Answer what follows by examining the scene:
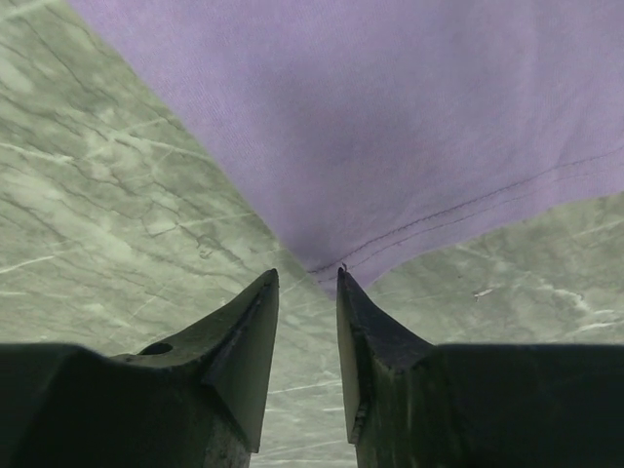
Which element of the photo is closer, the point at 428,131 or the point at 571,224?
the point at 428,131

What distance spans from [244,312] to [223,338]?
18mm

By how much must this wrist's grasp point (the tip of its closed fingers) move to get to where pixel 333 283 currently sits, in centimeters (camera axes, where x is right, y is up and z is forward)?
(1.2, -0.4, 2.2)

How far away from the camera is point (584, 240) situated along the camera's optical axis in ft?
0.549

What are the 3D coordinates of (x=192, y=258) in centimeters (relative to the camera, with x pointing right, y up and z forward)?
(-5.1, -1.1, 15.5)

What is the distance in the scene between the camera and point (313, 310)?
0.614ft

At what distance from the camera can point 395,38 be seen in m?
0.101

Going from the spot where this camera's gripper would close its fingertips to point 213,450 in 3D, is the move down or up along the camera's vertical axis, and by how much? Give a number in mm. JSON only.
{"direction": "down", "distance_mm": 23}

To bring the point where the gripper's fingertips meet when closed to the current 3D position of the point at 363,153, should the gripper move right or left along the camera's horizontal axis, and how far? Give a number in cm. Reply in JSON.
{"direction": "right", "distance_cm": 1.9}

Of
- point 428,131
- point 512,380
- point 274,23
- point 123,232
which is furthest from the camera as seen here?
point 123,232

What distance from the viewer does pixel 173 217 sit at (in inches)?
5.44

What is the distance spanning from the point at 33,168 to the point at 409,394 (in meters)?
0.131

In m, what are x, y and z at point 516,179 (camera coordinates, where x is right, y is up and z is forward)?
(0.072, 0.019, 0.139)

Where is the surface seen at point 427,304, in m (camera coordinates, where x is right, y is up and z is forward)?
(0.054, -0.036, 0.192)

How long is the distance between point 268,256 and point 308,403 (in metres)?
0.157

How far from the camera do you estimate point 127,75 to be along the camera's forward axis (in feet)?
0.334

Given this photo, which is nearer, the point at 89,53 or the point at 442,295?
the point at 89,53

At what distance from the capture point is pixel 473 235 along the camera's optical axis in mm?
156

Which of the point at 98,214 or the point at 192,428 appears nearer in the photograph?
the point at 192,428

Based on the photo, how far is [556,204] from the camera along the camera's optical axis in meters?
0.148

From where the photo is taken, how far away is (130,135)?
0.114m

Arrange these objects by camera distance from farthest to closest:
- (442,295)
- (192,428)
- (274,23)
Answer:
(442,295)
(274,23)
(192,428)

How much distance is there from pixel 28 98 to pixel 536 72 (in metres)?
0.143

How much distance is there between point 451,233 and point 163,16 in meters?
0.122

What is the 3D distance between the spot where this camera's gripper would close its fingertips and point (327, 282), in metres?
0.024

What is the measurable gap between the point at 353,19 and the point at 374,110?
1.03 inches

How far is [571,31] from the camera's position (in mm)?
103
